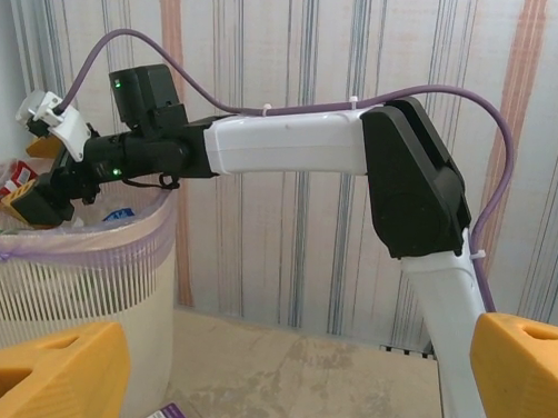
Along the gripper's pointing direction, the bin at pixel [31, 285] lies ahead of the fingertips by 27 cm.
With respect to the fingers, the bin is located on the left.
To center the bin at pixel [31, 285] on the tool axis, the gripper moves 27 cm left and 22 cm down.
